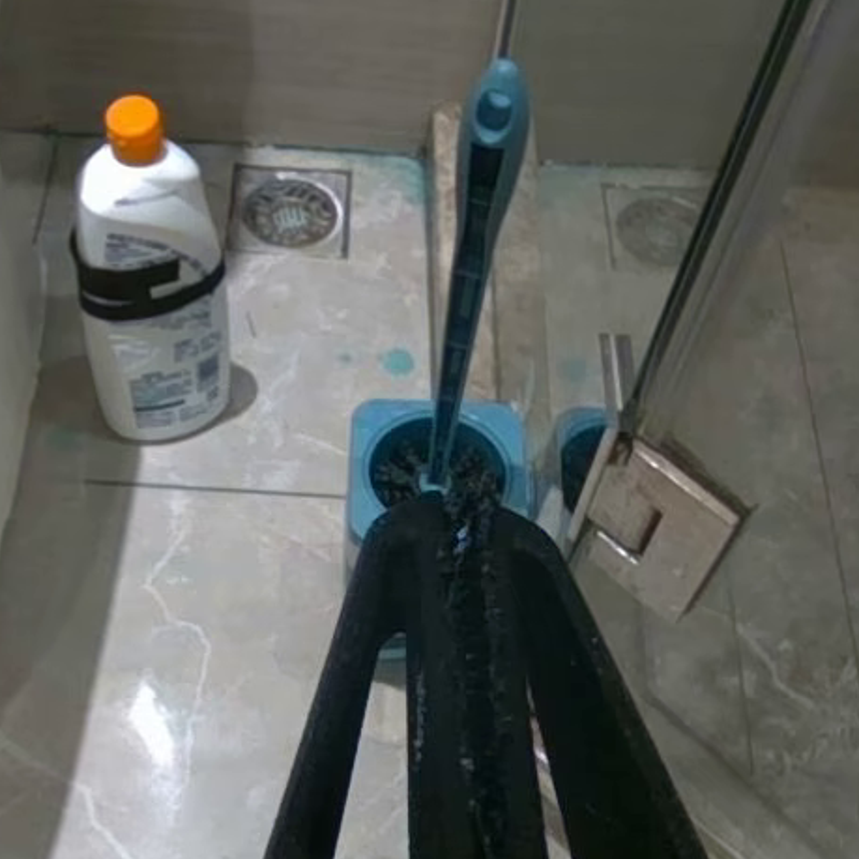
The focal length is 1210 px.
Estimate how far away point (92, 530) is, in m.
0.819
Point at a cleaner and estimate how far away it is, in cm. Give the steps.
Location: (145, 225)
Opposite edges: (78, 277), (221, 258)
Span in the image = √((221 - 78)² + (277 - 258)²) = 144 px
True span ≈ 8.6 cm
Depth = focal length · true span / span in the image = 1210 · 8.6 / 144 = 72.3 cm
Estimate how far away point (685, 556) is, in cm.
49.1
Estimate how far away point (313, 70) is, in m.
0.910
